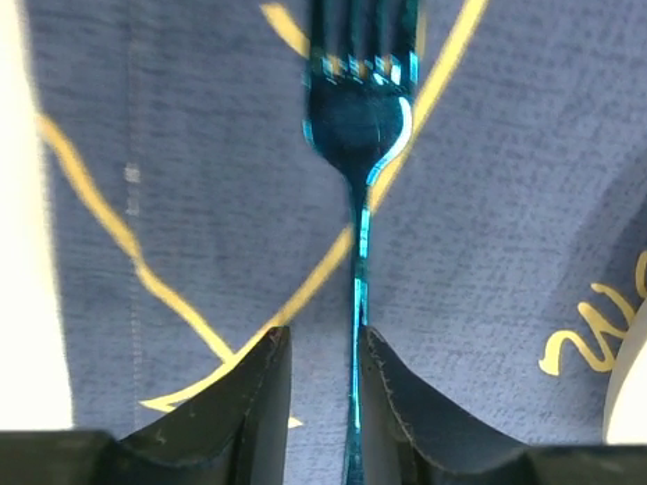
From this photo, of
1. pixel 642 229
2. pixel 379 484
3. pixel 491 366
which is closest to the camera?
pixel 379 484

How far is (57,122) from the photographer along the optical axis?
4.68 inches

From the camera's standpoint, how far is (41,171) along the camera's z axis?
0.12m

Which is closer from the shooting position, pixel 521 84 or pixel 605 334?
pixel 521 84

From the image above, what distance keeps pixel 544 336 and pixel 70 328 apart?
0.14 m

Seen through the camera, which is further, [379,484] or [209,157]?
[209,157]

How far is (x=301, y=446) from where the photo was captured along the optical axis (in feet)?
0.59

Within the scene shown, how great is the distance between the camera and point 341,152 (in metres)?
0.12

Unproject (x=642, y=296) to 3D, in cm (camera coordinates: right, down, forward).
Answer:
(9.0, 1.5, 15.2)

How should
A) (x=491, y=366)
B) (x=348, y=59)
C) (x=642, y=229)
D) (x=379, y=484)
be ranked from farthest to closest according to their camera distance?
(x=491, y=366) → (x=642, y=229) → (x=348, y=59) → (x=379, y=484)

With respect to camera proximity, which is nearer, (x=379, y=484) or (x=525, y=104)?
(x=379, y=484)

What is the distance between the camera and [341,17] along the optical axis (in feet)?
0.36

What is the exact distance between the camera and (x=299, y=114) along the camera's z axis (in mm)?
120

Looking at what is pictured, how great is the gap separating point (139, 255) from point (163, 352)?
3.4 centimetres

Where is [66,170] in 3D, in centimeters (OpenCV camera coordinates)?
(-5.9, -1.7, 12.5)

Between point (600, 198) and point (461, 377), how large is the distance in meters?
0.07

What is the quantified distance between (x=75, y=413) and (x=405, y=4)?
15.1 cm

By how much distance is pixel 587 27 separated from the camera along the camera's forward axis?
0.11m

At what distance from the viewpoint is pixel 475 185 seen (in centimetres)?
13.1

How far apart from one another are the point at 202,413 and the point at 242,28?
7.4cm

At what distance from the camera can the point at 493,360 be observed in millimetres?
162

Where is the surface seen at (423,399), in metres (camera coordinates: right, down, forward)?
(0.017, 0.027, 0.092)

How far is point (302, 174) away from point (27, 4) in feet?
0.21
